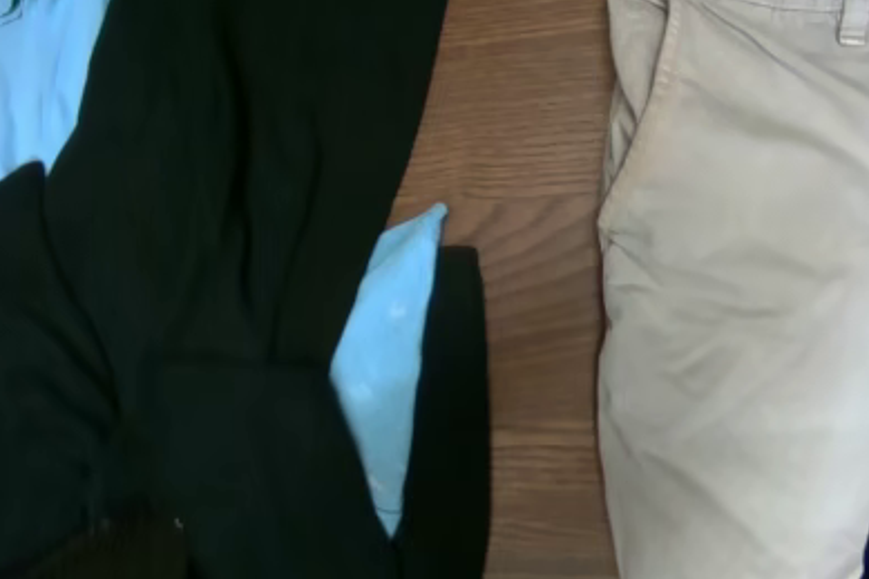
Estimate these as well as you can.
Measured from the fingertips, the black trousers @ x=233, y=276 is thirty-four centimetres away.
Right now, the shorts @ x=856, y=323 is thirty-two centimetres from the gripper tips.
